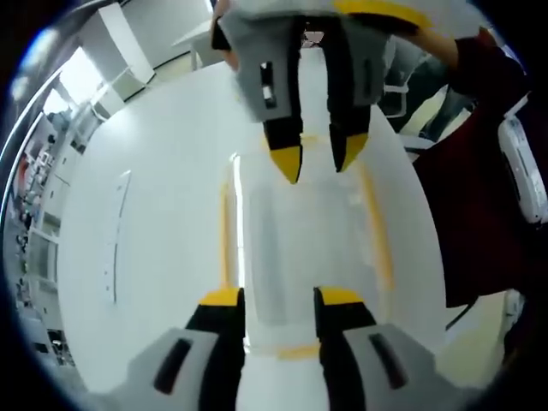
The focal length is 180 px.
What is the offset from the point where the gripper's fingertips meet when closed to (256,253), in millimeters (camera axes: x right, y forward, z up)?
(-24, 92, -10)

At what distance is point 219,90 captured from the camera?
14.62 inches

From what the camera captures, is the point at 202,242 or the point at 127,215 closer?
the point at 202,242

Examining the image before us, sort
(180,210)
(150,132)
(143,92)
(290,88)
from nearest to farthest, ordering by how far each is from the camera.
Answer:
(290,88), (180,210), (150,132), (143,92)

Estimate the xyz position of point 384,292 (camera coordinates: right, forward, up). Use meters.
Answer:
(0.132, 0.177, -0.109)

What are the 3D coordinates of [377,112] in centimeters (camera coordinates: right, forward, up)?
(19.9, 28.7, 18.5)

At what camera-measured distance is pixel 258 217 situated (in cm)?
23.4

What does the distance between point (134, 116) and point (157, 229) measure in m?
0.498

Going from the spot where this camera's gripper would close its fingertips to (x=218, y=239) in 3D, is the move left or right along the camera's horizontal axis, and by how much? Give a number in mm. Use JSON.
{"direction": "left", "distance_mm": 76}

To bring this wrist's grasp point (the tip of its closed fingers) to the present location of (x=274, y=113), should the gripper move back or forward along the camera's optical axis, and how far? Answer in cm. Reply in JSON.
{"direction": "back", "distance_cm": 3.4}

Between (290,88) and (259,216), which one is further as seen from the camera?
(259,216)

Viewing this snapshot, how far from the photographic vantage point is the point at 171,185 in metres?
0.275

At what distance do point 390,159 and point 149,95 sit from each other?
795 millimetres

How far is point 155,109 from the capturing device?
15.82 inches

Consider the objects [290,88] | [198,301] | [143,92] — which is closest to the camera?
[290,88]

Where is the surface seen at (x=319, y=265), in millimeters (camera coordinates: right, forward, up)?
(50, 202, -71)

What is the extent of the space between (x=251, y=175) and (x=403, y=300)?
0.915 ft

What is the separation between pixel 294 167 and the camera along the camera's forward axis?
0.415 feet

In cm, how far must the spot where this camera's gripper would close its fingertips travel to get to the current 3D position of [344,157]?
10.2

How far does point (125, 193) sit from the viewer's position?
289 mm

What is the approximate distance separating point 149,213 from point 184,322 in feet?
0.627

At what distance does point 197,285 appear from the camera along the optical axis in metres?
0.207

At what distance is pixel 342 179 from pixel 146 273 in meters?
0.337

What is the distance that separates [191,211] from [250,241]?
0.105 meters

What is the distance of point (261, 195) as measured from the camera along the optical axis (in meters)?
0.245

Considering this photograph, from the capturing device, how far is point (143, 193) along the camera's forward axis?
0.280 m

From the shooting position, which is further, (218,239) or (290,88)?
(218,239)
